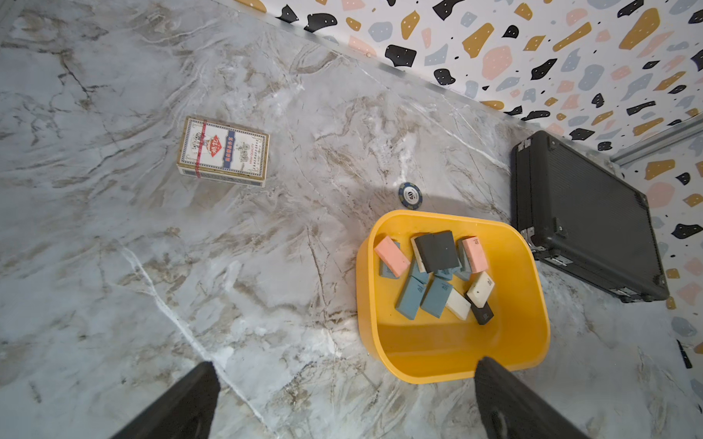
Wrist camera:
more remote of the poker chip @ (409, 194) and the card pack @ (223, 151) ... The poker chip
camera depth of the storage box @ (441, 345) ... 0.327 m
pixel (555, 330) distance from viewpoint ... 0.416 m
farther target (pixel (427, 103), pixel (474, 288)) ... Pixel (427, 103)
more distant: pixel (56, 360) or pixel (620, 151) ... Pixel (620, 151)
nearer the camera, pixel (288, 428) or pixel (525, 82) ... Pixel (288, 428)
the poker chip @ (409, 194) / the storage box @ (441, 345) distance ... 0.195 m
